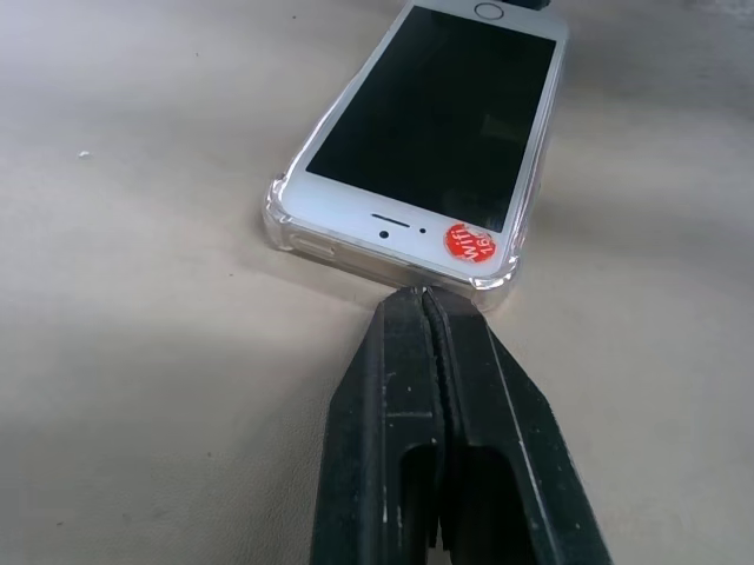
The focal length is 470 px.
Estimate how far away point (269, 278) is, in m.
0.108
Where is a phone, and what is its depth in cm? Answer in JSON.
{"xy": [409, 187], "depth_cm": 11.5}
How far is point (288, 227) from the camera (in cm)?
10.6
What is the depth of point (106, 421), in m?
0.087
